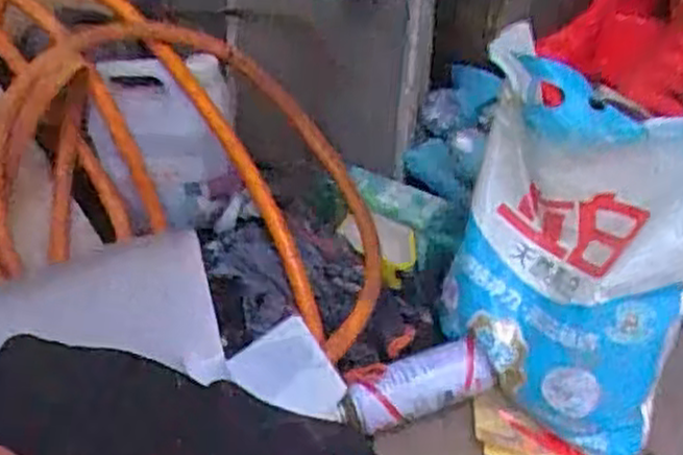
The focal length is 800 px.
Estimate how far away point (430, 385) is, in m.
0.824
